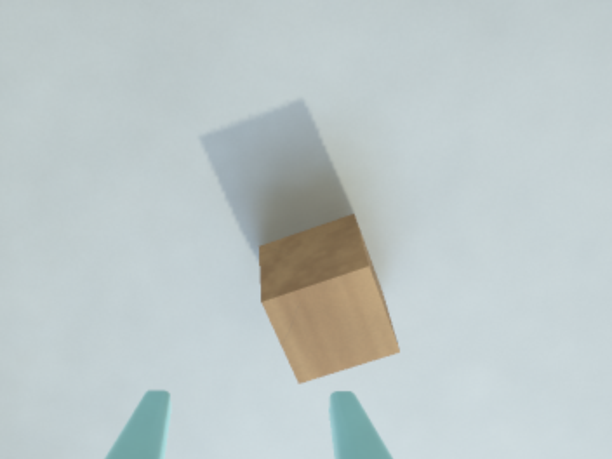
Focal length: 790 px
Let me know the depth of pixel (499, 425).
25.1 cm
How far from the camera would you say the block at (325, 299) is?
19.1 cm
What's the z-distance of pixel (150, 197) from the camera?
20.4 cm
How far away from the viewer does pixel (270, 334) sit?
22.8 cm
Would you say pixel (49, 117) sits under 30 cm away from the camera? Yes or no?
Yes
